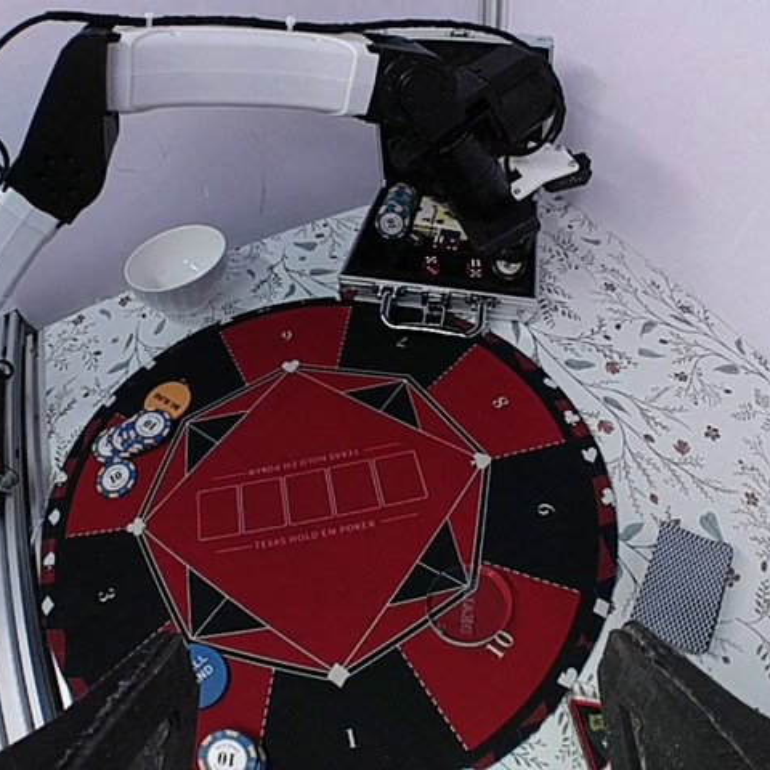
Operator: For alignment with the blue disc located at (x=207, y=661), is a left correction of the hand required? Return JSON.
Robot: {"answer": true}
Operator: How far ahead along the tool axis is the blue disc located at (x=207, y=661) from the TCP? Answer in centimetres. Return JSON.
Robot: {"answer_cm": 15.7}
